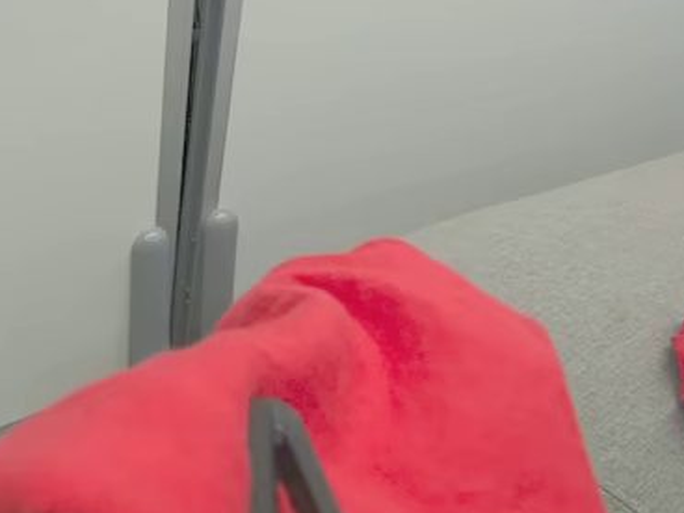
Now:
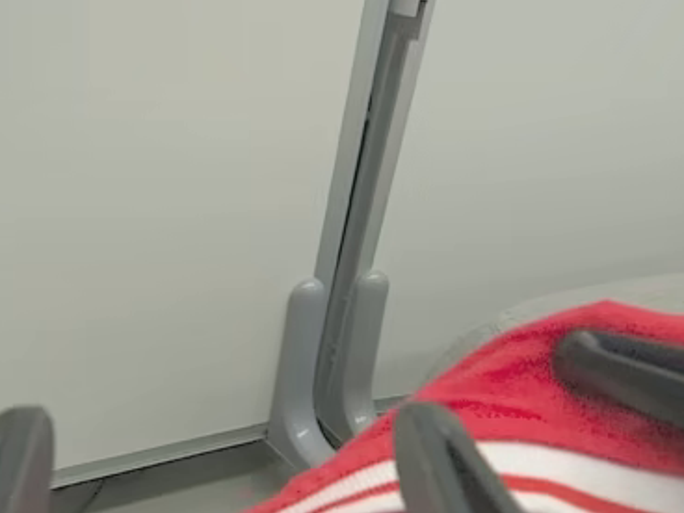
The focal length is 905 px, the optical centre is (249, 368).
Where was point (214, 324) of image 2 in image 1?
[50, 290]
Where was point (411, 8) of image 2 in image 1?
out of view
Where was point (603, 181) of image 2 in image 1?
[451, 85]
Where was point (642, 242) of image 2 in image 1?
[496, 142]
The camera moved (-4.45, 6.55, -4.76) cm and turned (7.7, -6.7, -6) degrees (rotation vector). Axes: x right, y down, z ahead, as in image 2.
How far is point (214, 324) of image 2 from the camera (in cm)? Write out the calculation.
Match in image 1: (50, 290)
Lens distortion: small
Without the rotation = (50, 290) rotated by (-7.7, 6.7, 6) degrees = (162, 398)
Shift in y = 398 - 324 = 74 px
Pixels from centre = 398 - 368 = 30 px
Depth = (focal length * move down - pixels from centre * move ahead) / shift = (905 * 6.55 - 30 * (-4.76)) / 74 = (5927.75 - (-142.8)) / 74 = 6070.55 / 74 = 82.0 cm
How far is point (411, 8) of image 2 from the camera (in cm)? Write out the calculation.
Match in image 1: out of view, so can't triangulate
Depth by eye: about 77.2 cm
